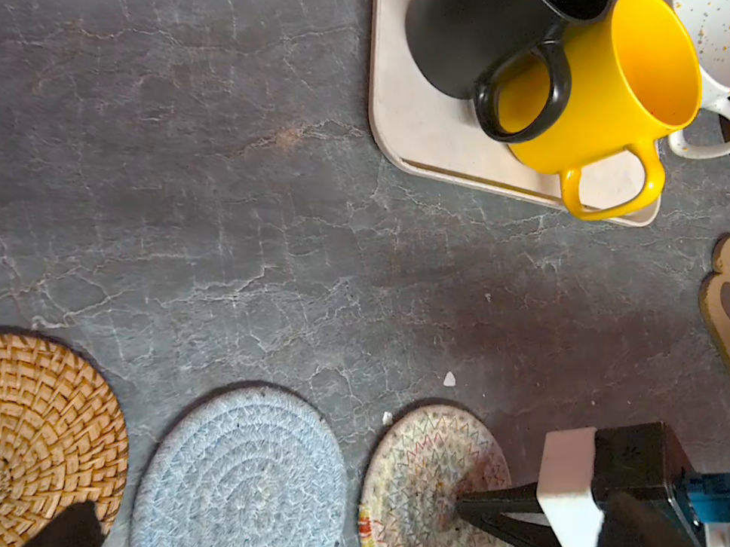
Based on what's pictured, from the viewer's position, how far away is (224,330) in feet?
0.861

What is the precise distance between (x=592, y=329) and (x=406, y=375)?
16.5 centimetres

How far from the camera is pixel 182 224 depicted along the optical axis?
0.843 ft

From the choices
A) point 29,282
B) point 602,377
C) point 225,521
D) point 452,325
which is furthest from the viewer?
point 602,377

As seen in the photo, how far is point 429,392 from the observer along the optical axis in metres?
0.315

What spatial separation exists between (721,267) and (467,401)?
30.0 cm

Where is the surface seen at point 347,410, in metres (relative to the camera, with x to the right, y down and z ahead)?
(-0.010, 0.070, 0.289)

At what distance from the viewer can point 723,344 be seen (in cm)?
45.2

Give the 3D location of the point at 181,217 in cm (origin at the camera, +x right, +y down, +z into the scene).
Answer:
(-9.4, -2.8, 25.8)

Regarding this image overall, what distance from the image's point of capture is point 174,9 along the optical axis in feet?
0.875

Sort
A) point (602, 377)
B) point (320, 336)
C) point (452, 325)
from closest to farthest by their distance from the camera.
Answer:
point (320, 336) < point (452, 325) < point (602, 377)

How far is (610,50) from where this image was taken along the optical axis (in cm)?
27.5

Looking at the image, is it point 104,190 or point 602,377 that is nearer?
point 104,190

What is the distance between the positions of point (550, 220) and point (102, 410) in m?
0.311

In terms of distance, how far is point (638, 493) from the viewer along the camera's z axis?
0.177 metres

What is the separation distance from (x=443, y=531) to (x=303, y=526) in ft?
0.283

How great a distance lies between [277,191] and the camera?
283mm

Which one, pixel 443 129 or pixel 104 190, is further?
pixel 443 129

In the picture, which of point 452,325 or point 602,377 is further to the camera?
point 602,377

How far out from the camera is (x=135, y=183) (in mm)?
249

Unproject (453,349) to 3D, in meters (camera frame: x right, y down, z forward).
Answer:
(0.055, 0.044, 0.327)

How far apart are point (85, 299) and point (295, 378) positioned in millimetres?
109

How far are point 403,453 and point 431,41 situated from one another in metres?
0.233
